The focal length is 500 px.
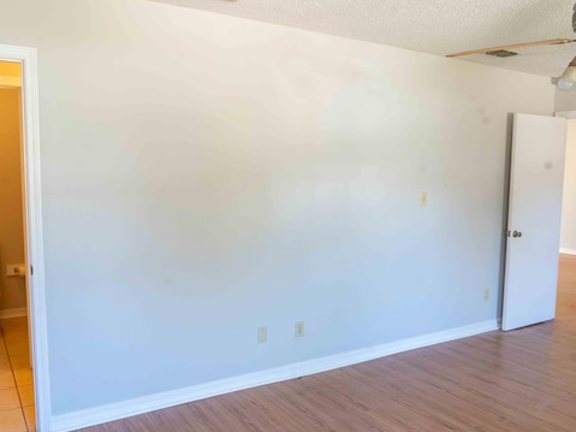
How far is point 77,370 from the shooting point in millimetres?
2817

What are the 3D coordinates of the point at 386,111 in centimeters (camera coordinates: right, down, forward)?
(77, -82, 391)

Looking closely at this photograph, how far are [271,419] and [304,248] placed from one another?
3.89 ft

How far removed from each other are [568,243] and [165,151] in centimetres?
864

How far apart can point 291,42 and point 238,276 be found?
1621 millimetres

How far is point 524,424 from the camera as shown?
299 cm

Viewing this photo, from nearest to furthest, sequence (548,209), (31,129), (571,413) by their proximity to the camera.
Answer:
(31,129) → (571,413) → (548,209)

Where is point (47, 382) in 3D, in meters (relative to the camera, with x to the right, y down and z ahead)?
(-1.35, 0.93, 2.73)

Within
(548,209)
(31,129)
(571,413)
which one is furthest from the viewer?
(548,209)

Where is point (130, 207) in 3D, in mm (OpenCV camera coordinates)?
(-927, -49, 2897)

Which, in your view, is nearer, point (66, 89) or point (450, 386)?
point (66, 89)

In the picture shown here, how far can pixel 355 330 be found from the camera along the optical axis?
3.90 meters

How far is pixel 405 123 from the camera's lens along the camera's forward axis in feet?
13.2

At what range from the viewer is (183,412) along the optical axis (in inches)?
120

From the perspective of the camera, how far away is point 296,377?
3593 millimetres

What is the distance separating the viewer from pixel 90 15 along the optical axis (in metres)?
2.72

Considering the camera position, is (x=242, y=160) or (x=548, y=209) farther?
(x=548, y=209)

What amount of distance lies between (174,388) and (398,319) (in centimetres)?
195

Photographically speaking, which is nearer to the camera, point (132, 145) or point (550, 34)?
point (132, 145)

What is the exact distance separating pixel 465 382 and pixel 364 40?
2.60 metres

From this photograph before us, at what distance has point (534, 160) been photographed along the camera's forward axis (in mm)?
4740

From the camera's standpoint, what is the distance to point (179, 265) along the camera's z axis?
309cm

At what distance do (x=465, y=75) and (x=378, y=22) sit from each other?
4.84 ft
